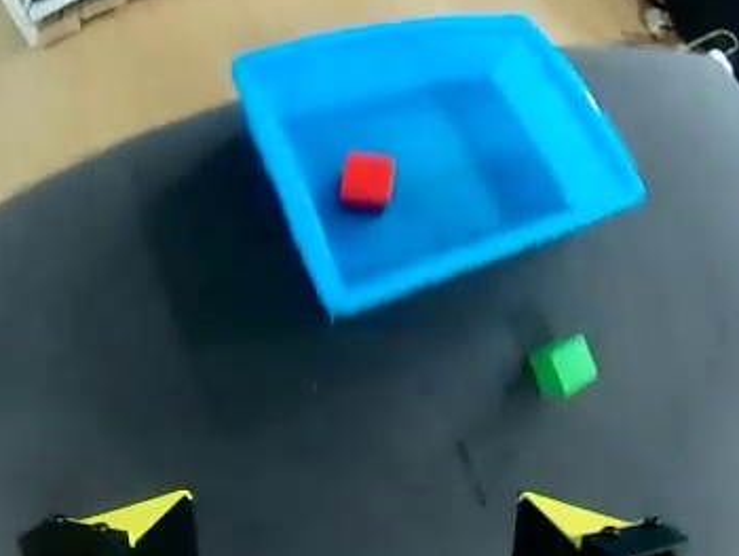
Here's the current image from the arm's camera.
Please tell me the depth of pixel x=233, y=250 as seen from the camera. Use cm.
28

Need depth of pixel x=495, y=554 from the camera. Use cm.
24

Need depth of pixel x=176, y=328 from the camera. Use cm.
26

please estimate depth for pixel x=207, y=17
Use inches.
47

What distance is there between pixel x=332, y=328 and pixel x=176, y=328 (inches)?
4

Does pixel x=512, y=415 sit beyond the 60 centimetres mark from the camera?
no

